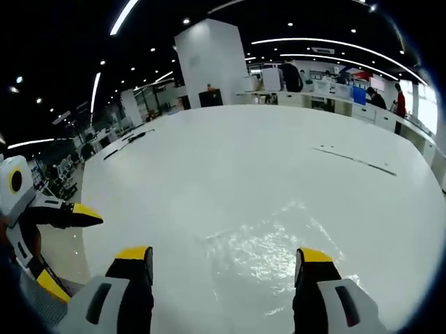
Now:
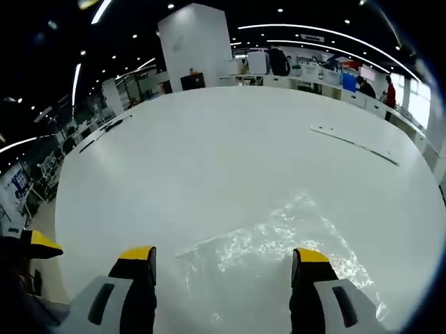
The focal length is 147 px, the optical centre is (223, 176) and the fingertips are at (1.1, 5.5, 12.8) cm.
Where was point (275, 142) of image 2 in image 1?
[280, 159]
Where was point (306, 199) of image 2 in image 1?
[303, 207]
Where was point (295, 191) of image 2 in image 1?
[293, 201]
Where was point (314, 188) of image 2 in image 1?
[311, 200]
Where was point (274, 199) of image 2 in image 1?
[275, 206]
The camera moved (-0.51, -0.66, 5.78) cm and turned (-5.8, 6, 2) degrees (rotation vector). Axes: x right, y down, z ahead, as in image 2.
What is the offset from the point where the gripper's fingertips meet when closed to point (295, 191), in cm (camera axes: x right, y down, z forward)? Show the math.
In image 1: (293, 201)
Lens distortion: small
Corrected for the turn = (293, 201) rotated by (5.8, -6, -2) degrees = (275, 183)
Disparity in x = 275 − 295 = -20 px
Pixels from centre = 275 − 223 = 52 px
Depth = (focal length × move right − pixels from centre × move ahead) ÷ disparity = (147 × (-0.51) − 52 × 5.78) ÷ (-20) = (-74.97 − 300.56) ÷ (-20) = -375.53 ÷ (-20) = 18.8 cm
Right of the camera ≈ 10.1 cm
Down from the camera ≈ 2.2 cm
Offset = (right, down, depth) − fingertips = (10.1, 2.2, 18.8) − (1.1, 5.5, 12.8) = (9.0, -3.3, 6.0) cm
Between the fingers? no
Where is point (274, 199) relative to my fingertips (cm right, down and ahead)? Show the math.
In image 1: (275, 206)
Lens distortion: too large to triangulate
Depth ≈ 17.8 cm
Right of the camera ≈ 6.5 cm
Down from the camera ≈ 2.9 cm
Offset = (right, down, depth) − fingertips = (6.5, 2.9, 17.8) − (1.1, 5.5, 12.8) = (5.4, -2.6, 5.0) cm
Between the fingers? no
